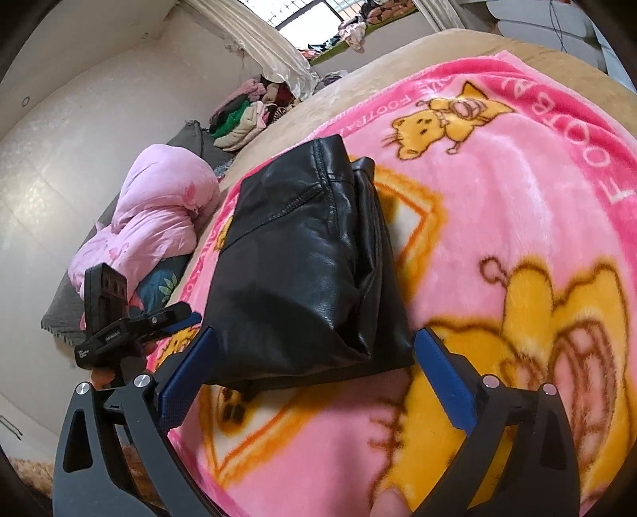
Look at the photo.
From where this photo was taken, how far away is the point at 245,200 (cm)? 29.4 centimeters.
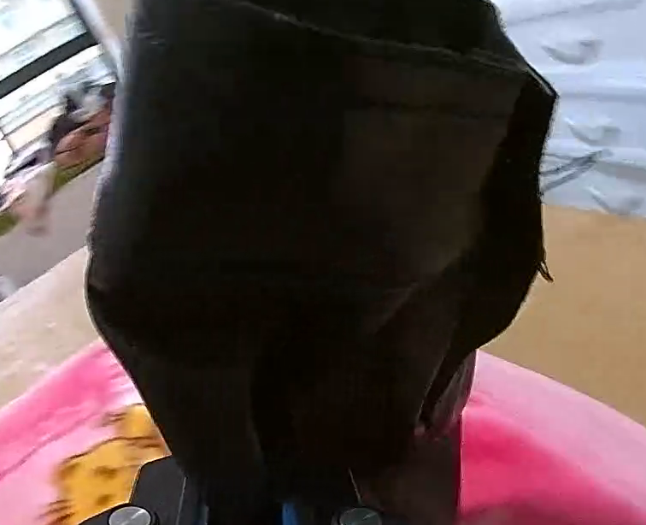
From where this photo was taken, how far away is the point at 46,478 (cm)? 42.2 centimeters.
